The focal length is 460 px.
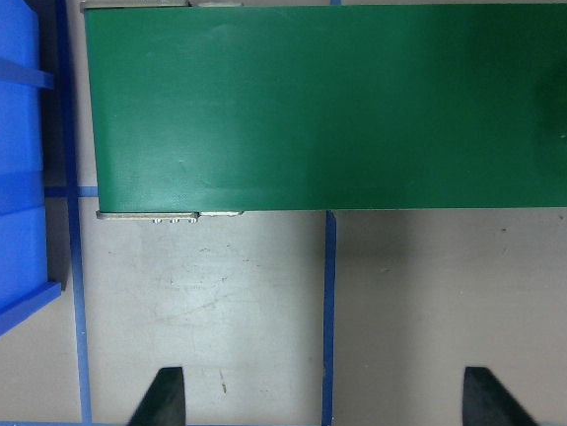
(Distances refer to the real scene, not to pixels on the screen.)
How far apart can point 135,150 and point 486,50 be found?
0.899ft

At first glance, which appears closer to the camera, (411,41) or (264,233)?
(411,41)

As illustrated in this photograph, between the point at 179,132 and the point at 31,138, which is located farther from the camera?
the point at 31,138

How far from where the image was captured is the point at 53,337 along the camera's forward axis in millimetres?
451

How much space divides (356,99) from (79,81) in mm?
249

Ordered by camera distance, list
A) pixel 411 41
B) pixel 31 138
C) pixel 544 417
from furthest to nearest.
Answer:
pixel 544 417 → pixel 31 138 → pixel 411 41

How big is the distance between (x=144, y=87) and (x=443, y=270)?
0.31m

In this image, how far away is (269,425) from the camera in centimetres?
46.0

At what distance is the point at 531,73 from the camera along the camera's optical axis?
1.107 feet

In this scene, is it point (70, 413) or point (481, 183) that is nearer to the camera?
point (481, 183)

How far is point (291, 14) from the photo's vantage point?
33.4 centimetres

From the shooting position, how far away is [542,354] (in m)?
0.44

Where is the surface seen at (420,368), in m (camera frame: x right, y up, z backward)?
(0.135, -0.153, -0.447)

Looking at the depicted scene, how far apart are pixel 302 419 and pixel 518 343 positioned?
8.86 inches

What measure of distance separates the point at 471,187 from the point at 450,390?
0.22 m

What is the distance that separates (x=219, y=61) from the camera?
13.41 inches

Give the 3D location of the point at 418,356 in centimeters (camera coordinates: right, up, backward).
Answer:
(13.2, -14.0, -44.5)

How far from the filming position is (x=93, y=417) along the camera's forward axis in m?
0.46

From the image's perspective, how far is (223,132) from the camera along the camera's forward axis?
13.74 inches

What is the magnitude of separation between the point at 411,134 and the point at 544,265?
202mm

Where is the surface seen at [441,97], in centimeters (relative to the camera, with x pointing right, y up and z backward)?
(11.9, 8.7, -34.2)

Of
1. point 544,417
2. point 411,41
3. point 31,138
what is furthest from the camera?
point 544,417

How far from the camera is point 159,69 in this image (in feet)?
1.12
